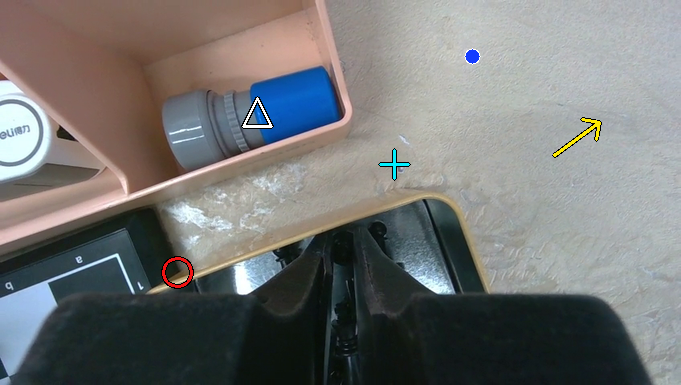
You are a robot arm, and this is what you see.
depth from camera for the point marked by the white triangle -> 13.1 cm
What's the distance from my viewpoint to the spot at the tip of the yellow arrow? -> 16.2 cm
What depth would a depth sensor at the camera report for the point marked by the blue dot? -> 16.0 cm
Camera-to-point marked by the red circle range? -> 16.0 cm
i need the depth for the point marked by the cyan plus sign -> 16.2 cm
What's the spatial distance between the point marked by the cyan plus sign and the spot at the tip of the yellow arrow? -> 9.8 cm
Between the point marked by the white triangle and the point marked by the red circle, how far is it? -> 8.5 cm
